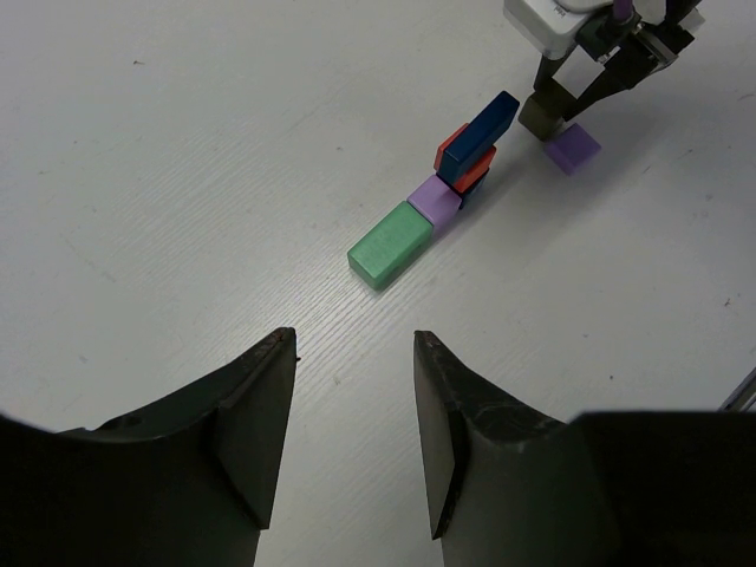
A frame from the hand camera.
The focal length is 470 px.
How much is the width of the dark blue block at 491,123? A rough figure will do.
2 centimeters
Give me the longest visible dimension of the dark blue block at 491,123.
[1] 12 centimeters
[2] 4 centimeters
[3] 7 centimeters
3
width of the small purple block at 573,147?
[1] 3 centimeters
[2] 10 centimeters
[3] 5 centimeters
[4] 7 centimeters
1
